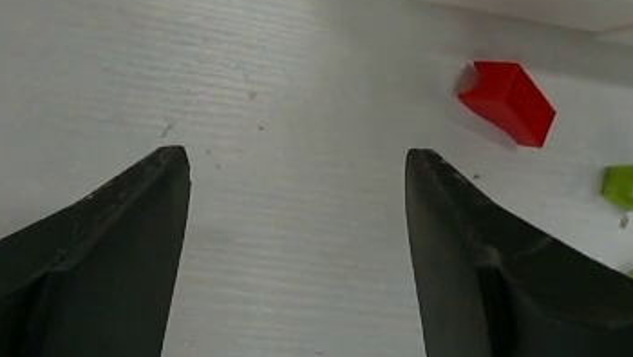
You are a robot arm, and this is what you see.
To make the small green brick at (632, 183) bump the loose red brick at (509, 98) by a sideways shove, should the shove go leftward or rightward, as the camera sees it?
Leftward
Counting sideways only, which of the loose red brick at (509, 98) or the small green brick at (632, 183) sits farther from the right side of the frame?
The loose red brick
